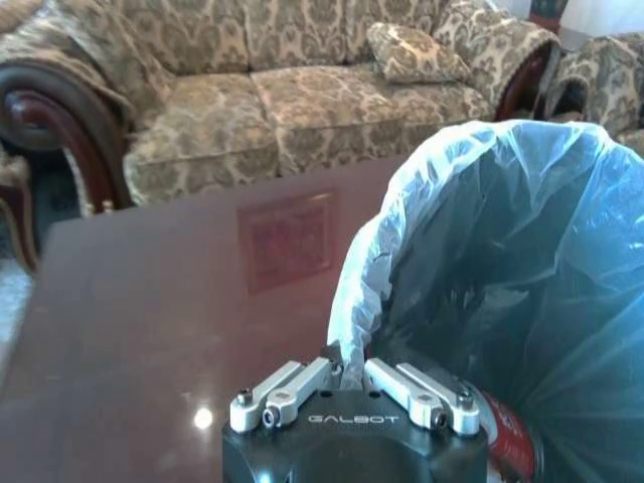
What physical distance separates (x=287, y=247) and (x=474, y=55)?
4.742 feet

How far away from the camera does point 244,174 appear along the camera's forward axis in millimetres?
1209

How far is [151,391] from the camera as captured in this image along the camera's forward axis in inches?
18.87

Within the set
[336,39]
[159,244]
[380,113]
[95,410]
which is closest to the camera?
[95,410]

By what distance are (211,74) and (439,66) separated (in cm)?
106.7

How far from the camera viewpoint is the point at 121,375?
495 mm

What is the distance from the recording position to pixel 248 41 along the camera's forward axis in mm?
1565

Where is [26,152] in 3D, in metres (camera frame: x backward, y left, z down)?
(-1.021, 0.945, -0.221)

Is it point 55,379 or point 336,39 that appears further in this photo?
point 336,39

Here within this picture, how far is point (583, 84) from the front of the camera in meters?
1.418

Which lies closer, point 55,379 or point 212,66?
point 55,379

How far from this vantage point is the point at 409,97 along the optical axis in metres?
1.484

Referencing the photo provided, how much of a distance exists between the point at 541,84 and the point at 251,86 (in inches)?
56.60

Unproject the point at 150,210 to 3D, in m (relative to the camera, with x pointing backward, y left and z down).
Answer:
(-0.785, 0.426, -0.064)

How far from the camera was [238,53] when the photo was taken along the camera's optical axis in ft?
5.131

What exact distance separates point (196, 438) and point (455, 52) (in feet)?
6.076

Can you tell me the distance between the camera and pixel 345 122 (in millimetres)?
1291

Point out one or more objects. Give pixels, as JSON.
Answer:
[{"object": "red-labelled bottle", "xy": [508, 433]}]
